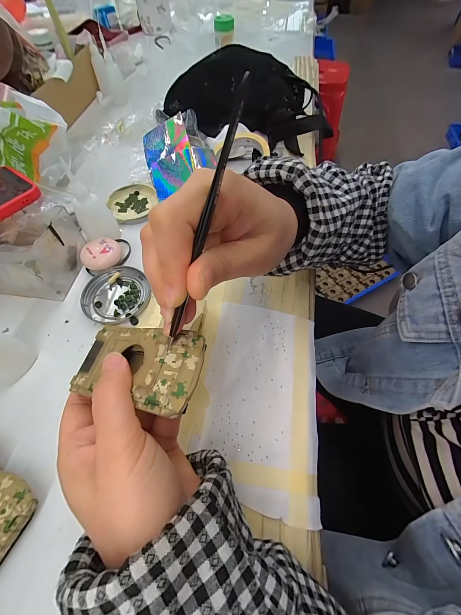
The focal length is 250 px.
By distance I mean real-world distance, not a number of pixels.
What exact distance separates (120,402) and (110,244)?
24.8 centimetres

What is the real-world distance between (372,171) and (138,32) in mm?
1025

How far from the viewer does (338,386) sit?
1.194ft

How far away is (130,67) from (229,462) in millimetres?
913

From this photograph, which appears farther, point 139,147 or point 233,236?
point 139,147

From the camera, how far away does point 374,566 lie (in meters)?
0.234

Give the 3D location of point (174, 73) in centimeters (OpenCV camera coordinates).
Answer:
(-18.3, -76.3, 81.7)

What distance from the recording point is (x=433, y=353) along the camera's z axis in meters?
0.225

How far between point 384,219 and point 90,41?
69.3 cm

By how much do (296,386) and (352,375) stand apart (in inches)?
5.00

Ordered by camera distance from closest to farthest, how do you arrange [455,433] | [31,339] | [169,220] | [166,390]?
[169,220], [166,390], [455,433], [31,339]

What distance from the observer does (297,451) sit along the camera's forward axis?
22.8 cm

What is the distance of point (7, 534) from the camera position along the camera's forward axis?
184 millimetres

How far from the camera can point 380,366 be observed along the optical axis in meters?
0.285

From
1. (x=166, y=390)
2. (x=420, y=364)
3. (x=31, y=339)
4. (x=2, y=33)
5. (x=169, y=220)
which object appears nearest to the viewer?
(x=169, y=220)

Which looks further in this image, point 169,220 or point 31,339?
point 31,339

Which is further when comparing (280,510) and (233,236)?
(280,510)

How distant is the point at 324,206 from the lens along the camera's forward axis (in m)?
0.199

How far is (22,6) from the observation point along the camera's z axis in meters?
0.562

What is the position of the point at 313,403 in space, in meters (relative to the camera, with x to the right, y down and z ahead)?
(0.082, 0.095, 0.255)

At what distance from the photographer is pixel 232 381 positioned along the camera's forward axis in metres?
0.258

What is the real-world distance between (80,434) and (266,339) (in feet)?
0.611

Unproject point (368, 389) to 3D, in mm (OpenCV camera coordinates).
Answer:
(160, 96, 300)
